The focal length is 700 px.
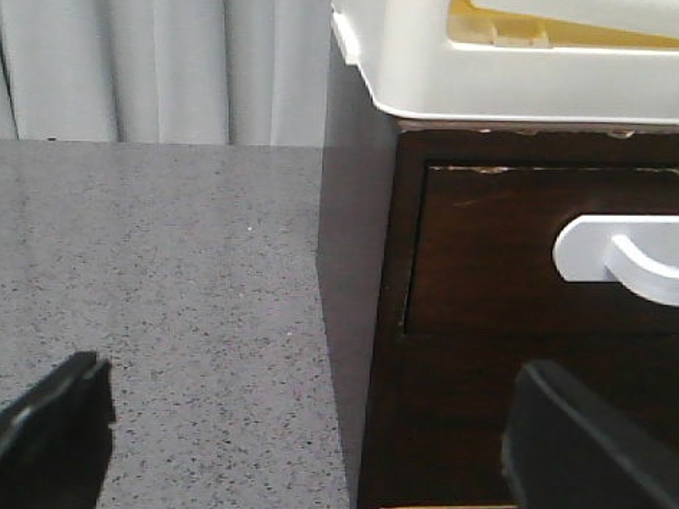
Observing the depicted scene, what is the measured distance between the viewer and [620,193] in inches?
11.05

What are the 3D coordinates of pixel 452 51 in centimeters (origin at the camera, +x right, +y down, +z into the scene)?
(4.1, -7.4, 25.4)

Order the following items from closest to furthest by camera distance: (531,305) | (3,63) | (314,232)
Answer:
(531,305), (314,232), (3,63)

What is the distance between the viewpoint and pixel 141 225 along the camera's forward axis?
622 millimetres

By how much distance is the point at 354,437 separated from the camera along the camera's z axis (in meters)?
0.357

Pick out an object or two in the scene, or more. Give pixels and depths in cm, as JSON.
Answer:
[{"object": "white tray", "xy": [429, 48], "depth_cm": 25.4}, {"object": "white handle", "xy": [673, 265], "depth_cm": 29.1}]

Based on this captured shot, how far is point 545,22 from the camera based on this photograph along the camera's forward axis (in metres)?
0.262

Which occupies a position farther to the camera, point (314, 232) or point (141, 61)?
point (141, 61)

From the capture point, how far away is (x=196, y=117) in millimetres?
781

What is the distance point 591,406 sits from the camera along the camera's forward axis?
8.9 cm

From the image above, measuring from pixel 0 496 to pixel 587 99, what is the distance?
9.78 inches

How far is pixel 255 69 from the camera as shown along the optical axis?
77.1 cm

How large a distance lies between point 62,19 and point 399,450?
1.946 ft

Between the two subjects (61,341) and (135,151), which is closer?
(61,341)

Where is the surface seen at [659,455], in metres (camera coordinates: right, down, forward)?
(0.034, 0.021, 0.079)

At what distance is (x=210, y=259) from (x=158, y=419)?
0.607ft

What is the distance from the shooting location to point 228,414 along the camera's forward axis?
425mm

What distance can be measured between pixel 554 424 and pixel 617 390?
262mm
